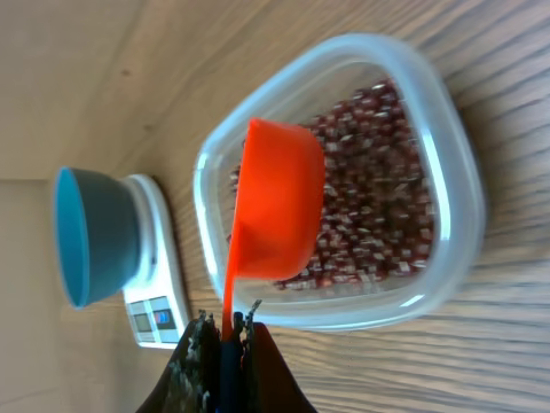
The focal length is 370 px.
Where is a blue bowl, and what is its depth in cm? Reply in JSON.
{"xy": [96, 218], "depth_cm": 37.7}
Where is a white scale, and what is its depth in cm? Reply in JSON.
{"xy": [155, 287], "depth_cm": 43.7}
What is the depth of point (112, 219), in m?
0.391
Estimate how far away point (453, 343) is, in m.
0.189
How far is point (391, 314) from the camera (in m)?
0.137
